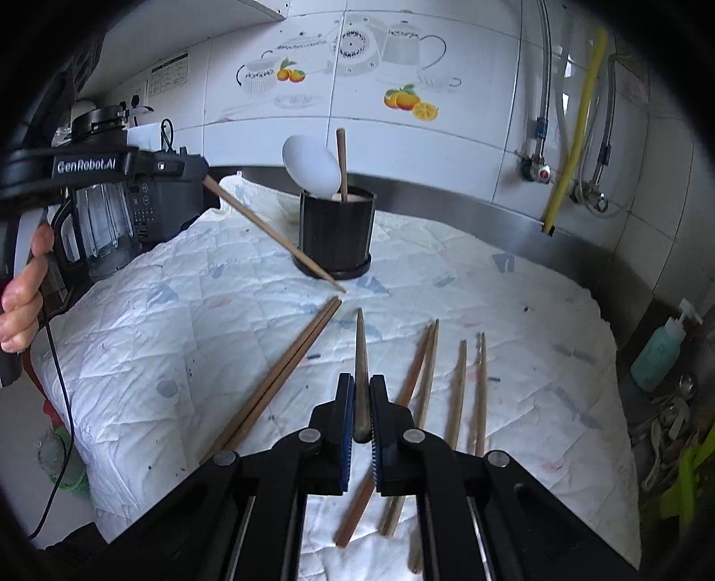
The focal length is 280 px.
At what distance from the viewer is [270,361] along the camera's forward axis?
0.244m

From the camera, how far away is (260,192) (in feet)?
1.696

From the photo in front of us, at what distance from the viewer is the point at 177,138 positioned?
505 mm

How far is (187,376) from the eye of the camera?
0.212 metres

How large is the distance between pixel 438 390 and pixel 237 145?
2.049ft

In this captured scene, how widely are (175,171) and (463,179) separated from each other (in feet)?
1.545

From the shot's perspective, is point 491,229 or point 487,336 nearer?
point 487,336

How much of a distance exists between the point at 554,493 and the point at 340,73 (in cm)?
67.2

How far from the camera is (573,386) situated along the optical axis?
0.246 meters

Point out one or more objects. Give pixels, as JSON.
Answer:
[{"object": "chopstick", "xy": [361, 353]}]

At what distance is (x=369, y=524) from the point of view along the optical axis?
0.138 metres

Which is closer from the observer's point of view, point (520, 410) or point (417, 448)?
point (417, 448)

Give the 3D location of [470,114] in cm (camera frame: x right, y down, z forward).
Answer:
(19.9, -34.7, 37.1)

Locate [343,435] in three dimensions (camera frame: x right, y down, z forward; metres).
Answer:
(-0.005, 0.042, 0.083)

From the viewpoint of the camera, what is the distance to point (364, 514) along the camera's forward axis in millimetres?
143

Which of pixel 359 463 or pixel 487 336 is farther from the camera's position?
pixel 487 336

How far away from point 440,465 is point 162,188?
565mm

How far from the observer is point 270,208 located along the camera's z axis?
1.725 ft
